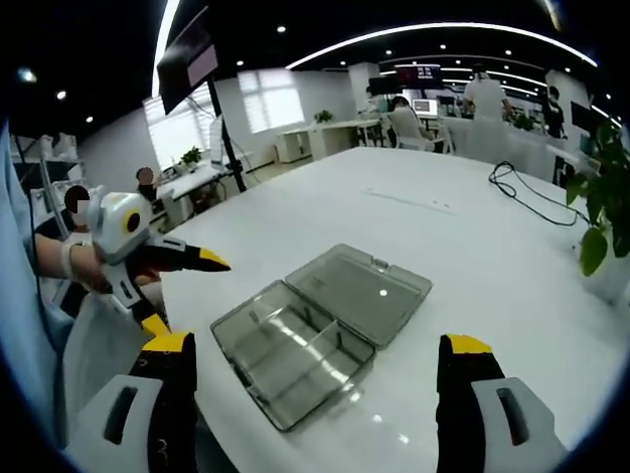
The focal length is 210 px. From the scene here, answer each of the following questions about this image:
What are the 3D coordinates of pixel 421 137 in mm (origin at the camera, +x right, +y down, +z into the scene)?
(991, -939, 1669)

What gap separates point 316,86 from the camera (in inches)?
188.49

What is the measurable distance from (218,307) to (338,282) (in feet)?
0.659

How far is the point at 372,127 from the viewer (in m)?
3.501

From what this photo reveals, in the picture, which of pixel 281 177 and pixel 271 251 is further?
pixel 281 177

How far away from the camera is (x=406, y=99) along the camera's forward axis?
172.9cm

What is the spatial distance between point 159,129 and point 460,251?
5.044 meters

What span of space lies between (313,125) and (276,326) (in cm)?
414.0

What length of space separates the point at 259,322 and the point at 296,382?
10.6 centimetres

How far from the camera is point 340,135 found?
12.008 feet

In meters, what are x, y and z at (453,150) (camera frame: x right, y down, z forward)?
(1.124, -0.713, 1.371)

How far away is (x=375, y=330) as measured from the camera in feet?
0.663

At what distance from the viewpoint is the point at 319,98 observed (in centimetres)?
495.7

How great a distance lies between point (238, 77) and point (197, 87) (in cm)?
453.5

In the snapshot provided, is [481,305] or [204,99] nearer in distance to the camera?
[481,305]

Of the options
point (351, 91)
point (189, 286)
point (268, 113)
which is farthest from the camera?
point (351, 91)

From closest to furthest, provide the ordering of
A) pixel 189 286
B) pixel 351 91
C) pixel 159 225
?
pixel 189 286
pixel 159 225
pixel 351 91

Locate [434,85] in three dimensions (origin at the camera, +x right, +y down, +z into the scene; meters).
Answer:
(1.373, -1.779, 1.719)

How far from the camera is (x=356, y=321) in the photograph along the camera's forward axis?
217 millimetres

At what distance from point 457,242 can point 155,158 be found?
492.1 cm

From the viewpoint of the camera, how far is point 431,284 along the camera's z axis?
0.758ft

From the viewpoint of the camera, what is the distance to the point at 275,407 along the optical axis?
168mm
